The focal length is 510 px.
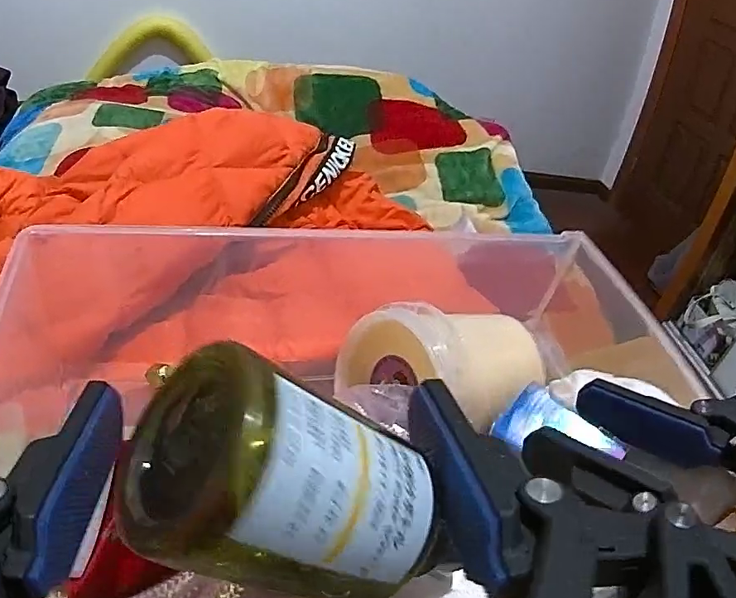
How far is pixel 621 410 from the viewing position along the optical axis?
0.16 meters

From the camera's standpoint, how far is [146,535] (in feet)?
0.25

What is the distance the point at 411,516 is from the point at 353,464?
0.67 inches

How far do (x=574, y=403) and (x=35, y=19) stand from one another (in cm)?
171.6

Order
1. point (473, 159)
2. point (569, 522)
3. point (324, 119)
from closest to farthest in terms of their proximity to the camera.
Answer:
point (569, 522) → point (473, 159) → point (324, 119)

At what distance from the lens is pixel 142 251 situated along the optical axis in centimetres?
17.3

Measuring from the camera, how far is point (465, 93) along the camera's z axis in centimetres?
188.8

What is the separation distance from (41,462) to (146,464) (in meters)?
0.02

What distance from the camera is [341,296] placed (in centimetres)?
21.3

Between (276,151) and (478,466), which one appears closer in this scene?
(478,466)

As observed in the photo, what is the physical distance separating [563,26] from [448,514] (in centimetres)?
221.4

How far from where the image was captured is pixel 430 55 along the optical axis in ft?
5.67

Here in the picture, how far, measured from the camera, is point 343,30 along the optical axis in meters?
1.56

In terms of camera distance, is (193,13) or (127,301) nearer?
(127,301)

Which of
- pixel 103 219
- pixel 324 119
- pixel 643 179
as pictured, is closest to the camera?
pixel 103 219

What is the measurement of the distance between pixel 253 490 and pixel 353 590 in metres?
0.04

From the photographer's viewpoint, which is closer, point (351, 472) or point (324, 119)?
point (351, 472)

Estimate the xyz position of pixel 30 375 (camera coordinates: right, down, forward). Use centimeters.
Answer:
(-11.7, 3.0, 14.9)

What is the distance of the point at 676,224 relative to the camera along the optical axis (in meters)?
1.96

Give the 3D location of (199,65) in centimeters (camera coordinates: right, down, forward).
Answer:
(-32.7, -47.0, 90.5)

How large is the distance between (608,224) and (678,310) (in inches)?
34.09

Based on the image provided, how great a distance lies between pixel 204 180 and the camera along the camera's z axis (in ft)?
0.92

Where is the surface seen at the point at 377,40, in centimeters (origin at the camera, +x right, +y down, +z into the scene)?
(6.5, -89.7, 163.1)
